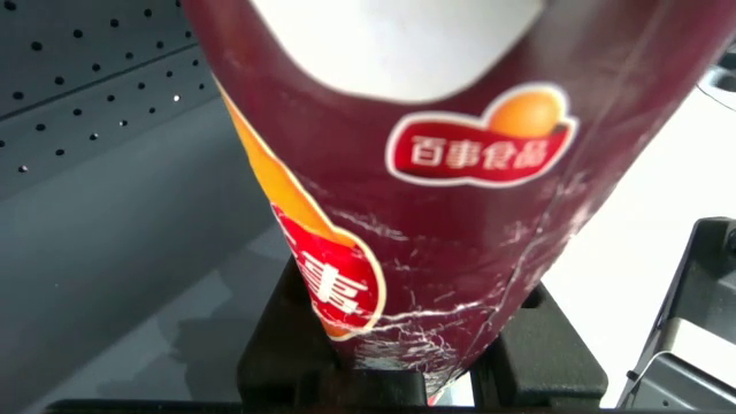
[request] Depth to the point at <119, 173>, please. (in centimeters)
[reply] About 29.1 cm.
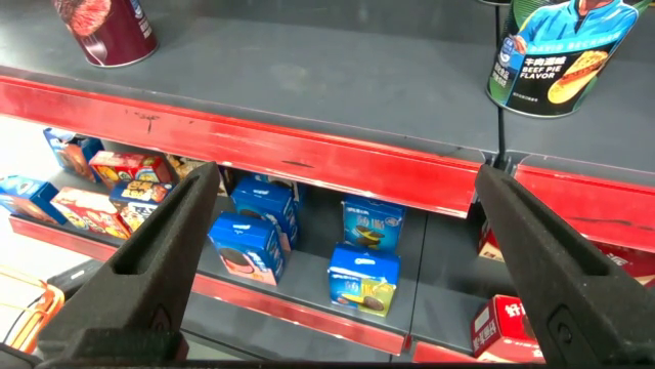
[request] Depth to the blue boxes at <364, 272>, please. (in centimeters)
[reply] About 47.0 cm.
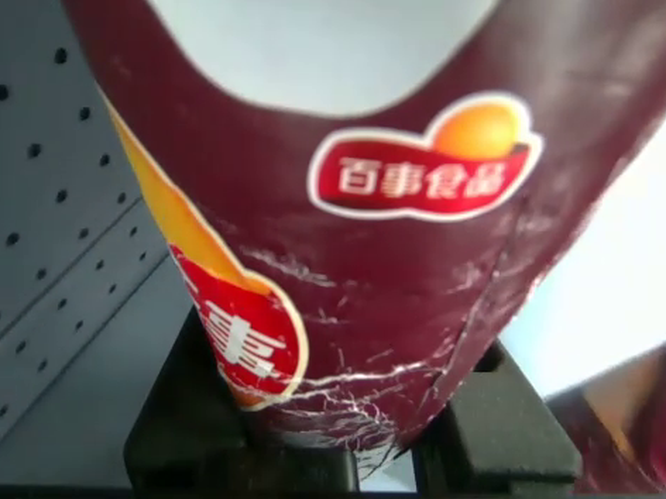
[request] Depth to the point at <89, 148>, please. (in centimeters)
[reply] About 17.8 cm.
